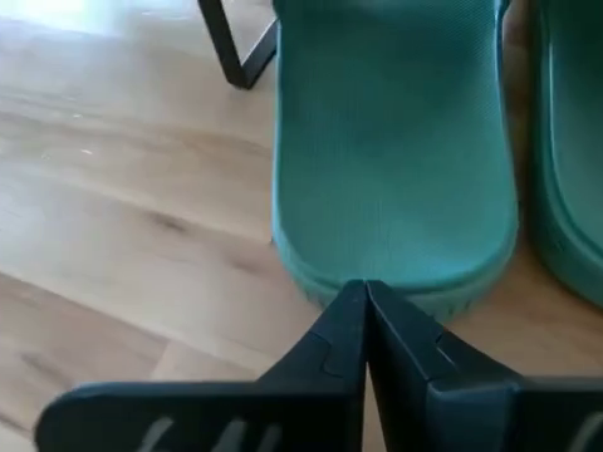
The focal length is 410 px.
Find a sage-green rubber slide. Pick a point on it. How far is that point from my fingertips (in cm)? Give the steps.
Where the fingertips would meet: at (368, 296), depth: about 10.9 cm
Sage-green rubber slide: at (393, 190), depth: about 14.6 cm
Forward = object depth - fingertip depth = 14.6 - 10.9 = 3.7 cm
Right of the fingertips: about 1.3 cm
Down from the fingertips: about -3.2 cm
Total distance = sqrt(forward^2 + right^2 + down^2) = sqrt(3.7^2 + 1.3^2 + (-3.2)^2) = 5.1 cm
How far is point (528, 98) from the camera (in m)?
0.184
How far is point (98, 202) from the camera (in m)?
0.180
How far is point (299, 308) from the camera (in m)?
0.149
